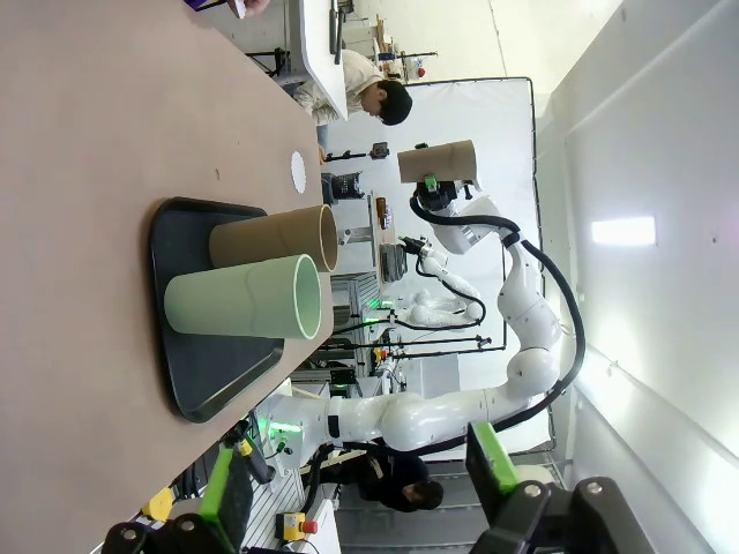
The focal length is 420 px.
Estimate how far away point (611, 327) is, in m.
3.012
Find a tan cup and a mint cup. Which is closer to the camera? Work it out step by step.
Tan cup: pixel (271, 237), depth ≈ 50.1 cm
Mint cup: pixel (237, 304), depth ≈ 39.4 cm
Comparison: 39.4 < 50.1
Closer to the camera: mint cup
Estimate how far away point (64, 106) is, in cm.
26.6
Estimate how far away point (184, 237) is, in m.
0.467
